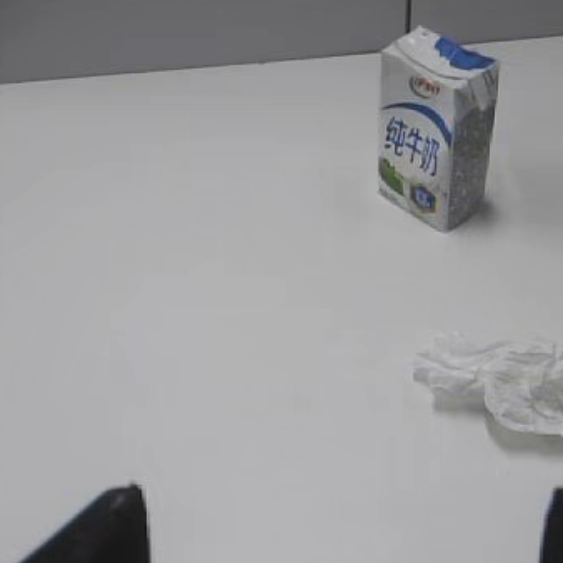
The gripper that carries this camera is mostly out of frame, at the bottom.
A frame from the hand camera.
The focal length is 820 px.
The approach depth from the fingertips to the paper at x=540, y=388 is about 28.5 centimetres.
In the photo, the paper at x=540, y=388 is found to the right of the gripper.
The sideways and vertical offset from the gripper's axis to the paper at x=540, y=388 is 10.6 centimetres right and 10.3 centimetres down.
